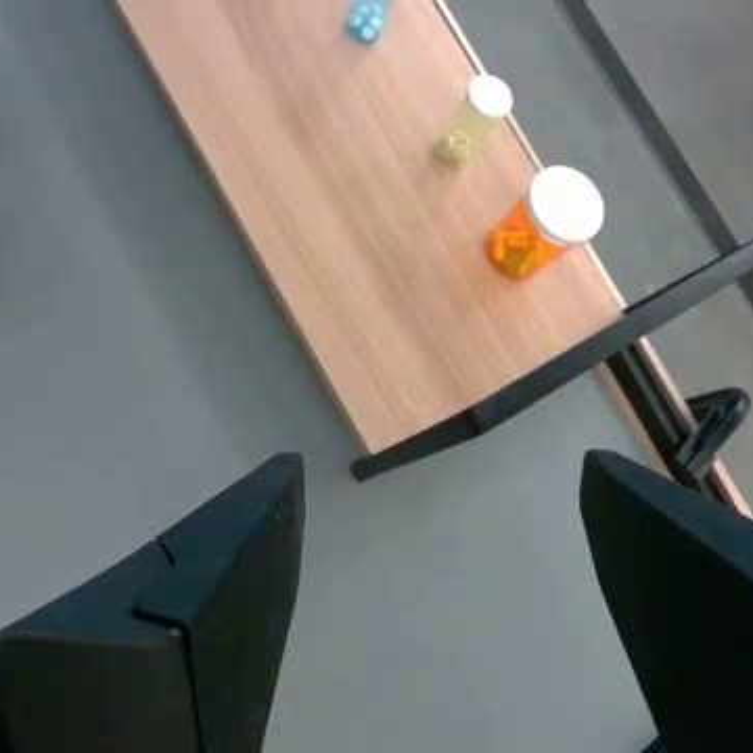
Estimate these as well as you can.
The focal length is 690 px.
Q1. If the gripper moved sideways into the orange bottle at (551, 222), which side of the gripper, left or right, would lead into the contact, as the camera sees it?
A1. right

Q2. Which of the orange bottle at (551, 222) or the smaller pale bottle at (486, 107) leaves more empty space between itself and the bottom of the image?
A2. the smaller pale bottle

